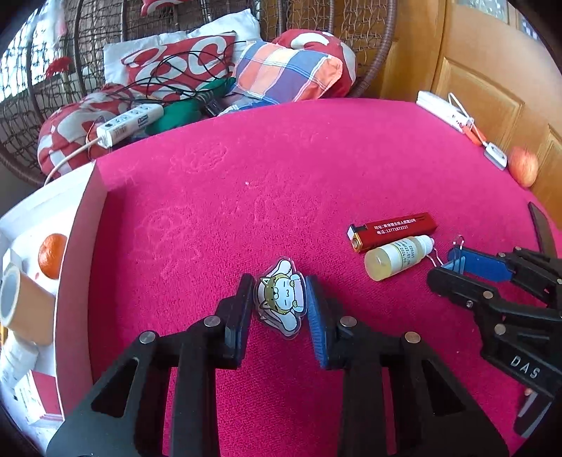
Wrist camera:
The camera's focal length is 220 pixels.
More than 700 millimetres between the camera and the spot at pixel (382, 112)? No.
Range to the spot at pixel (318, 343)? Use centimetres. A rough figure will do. 8 centimetres.
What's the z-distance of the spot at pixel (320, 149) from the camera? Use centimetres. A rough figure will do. 22 centimetres.
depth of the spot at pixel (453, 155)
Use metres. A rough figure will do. 0.24 metres.
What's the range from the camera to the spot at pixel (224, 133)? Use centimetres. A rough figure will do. 24 centimetres.
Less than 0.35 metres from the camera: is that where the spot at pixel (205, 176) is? Yes.
